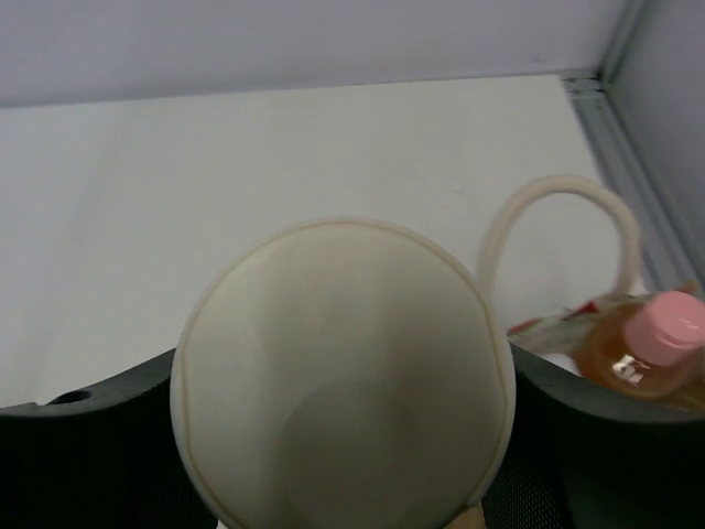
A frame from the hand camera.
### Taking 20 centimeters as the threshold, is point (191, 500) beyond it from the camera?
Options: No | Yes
No

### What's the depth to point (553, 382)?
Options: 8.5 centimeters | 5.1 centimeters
8.5 centimeters

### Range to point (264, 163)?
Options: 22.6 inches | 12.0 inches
22.6 inches

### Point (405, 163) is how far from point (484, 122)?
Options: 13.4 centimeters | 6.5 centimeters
13.4 centimeters

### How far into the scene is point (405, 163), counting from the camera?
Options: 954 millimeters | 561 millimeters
561 millimeters

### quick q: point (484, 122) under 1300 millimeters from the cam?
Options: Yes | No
Yes

